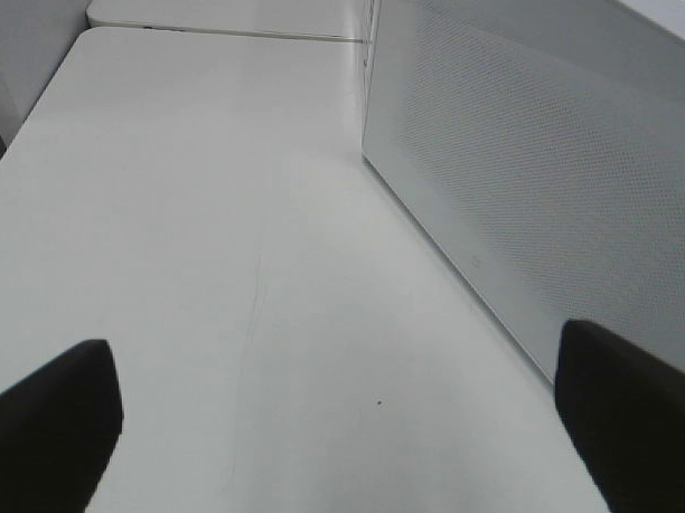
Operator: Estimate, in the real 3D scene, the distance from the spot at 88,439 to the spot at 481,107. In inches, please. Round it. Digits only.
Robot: 13
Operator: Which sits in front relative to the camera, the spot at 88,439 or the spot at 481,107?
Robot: spot at 88,439
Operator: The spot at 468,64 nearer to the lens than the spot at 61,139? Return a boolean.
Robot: true
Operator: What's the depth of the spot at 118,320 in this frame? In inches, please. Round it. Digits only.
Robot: 17
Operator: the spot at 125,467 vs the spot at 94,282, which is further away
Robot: spot at 94,282
